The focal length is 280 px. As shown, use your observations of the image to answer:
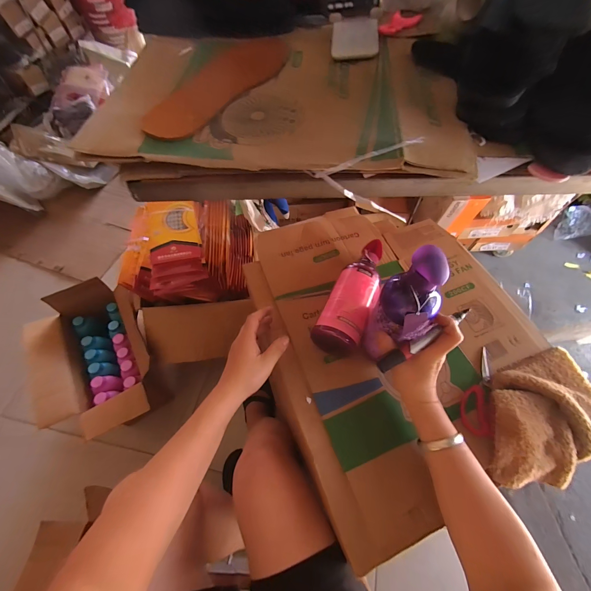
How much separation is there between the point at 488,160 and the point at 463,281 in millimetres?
290

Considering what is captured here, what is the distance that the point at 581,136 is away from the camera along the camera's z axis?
0.286 m

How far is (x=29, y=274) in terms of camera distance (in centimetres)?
115.5

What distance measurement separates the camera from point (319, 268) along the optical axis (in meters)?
0.564

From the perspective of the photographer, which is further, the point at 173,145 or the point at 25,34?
the point at 25,34

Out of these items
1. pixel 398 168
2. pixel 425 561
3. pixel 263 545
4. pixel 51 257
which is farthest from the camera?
pixel 51 257

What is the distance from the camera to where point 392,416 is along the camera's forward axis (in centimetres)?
44.3

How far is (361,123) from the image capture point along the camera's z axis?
0.320 m

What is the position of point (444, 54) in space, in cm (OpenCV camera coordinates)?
(20.2, -32.5, 37.6)

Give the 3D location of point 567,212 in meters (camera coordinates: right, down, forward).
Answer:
(1.118, -0.343, 1.145)

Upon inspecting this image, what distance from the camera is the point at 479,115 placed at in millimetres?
309

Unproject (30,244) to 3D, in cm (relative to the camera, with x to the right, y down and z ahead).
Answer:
(-113.1, -21.7, 118.9)

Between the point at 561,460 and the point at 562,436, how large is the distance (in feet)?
0.101

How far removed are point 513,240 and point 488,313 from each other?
2.134ft

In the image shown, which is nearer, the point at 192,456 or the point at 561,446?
the point at 192,456

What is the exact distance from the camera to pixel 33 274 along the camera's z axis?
1.160 metres

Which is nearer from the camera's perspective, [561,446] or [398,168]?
[398,168]

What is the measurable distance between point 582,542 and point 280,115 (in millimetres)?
1244

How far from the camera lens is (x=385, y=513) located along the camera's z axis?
1.196 ft

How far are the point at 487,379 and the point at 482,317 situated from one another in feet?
0.373

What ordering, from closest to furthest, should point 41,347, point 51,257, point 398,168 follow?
point 398,168 < point 41,347 < point 51,257

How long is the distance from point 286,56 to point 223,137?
0.631ft

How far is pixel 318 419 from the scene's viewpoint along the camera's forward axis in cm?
41.8
